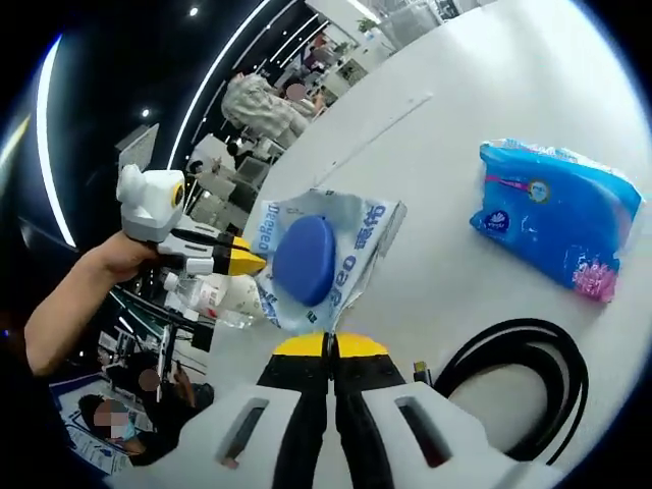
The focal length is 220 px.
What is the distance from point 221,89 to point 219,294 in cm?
545.8

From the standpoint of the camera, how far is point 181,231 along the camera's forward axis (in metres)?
0.197

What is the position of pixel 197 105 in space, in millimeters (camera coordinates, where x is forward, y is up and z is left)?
(3527, 3112, 3034)

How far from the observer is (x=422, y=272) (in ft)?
0.554

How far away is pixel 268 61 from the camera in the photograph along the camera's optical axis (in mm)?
2112

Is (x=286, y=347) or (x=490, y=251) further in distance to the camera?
(x=490, y=251)

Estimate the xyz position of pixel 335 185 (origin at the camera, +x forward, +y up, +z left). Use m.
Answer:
(0.374, 0.098, -0.011)

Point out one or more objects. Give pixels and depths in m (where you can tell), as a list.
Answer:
- blue tissue packet (555, 219)
- flat white strip (381, 130): 0.348 m

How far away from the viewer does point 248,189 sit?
3.286 m

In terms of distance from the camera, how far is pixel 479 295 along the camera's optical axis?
12.0cm

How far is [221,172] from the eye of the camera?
313.8 cm

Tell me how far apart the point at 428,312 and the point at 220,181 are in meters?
3.705

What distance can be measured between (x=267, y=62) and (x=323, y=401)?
335.5cm

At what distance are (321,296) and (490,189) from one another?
0.479ft

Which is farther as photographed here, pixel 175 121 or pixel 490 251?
pixel 175 121

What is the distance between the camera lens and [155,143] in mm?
3228

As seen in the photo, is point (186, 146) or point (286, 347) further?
point (186, 146)

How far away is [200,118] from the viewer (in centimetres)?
391.5
